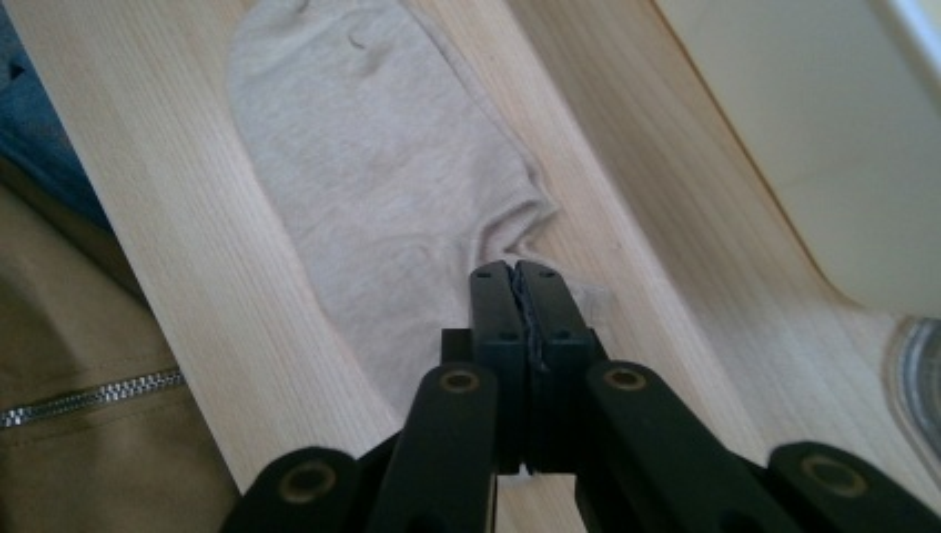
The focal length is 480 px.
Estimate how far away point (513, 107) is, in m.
0.173
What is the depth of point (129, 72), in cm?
18.3
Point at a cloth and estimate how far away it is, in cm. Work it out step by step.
Pixel: (396, 172)
Opposite edges: (291, 235), (488, 101)
Apparent size = sqrt((488 - 291)**2 + (235 - 101)**2) = 238 px
Physical size ~ 8.6 cm
Distance = focal length * physical size / apparent size = 480 * 8.6 / 238 = 17.3 cm
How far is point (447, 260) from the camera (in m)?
0.171
